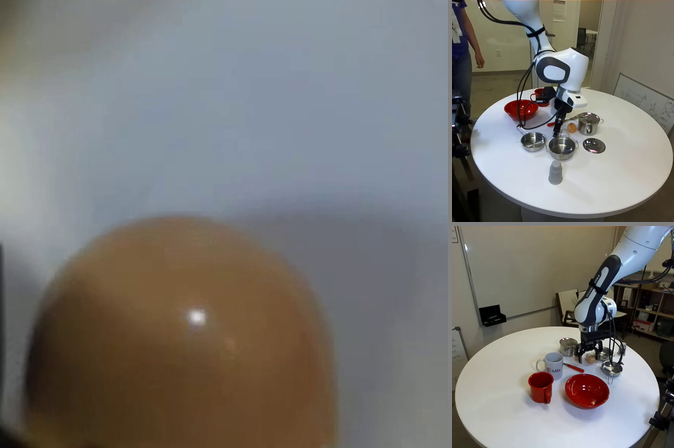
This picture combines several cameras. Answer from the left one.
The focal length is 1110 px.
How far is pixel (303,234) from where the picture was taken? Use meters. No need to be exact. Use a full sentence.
The estimated depth of pixel (303,234) from the camera is 0.18 meters.
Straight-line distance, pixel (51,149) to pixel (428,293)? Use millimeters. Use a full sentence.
The 3D distance between pixel (51,149) and pixel (428,293) comes to 64 millimeters.
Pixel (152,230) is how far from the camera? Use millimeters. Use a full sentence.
The z-distance from the camera to pixel (152,230) is 155 millimeters.
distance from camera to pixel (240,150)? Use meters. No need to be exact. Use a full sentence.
The estimated depth of pixel (240,150) from the camera is 0.18 meters.
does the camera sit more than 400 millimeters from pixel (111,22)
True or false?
false
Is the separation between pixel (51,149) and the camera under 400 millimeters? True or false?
true
